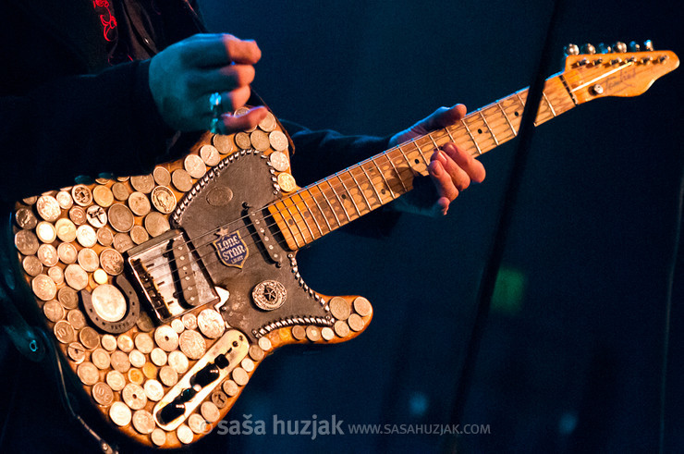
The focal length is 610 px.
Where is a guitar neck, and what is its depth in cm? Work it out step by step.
Pixel: (404, 166)
Edge pixels: (279, 227), (567, 89)
Apparent span = sqrt((567 - 279)**2 + (227 - 89)**2) = 319 px
Real span ~ 42.5 cm
Distance from the camera = focal length * real span / apparent span = 610 * 42.5 / 319 = 81.3 cm
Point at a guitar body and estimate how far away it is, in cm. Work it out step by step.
Pixel: (173, 285)
Edge pixels: (45, 326), (287, 246)
Apparent span = sqrt((287 - 45)**2 + (326 - 246)**2) = 255 px
Real span ~ 27.6 cm
Distance from the camera = focal length * real span / apparent span = 610 * 27.6 / 255 = 66.0 cm
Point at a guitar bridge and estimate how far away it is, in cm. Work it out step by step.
Pixel: (170, 276)
Edge pixels: (145, 242), (194, 307)
Apparent span = sqrt((194 - 145)**2 + (307 - 242)**2) = 81 px
Real span ~ 8.8 cm
Distance from the camera = focal length * real span / apparent span = 610 * 8.8 / 81 = 66.3 cm
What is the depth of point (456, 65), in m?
1.125
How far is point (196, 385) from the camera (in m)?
0.657
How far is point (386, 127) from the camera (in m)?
1.120
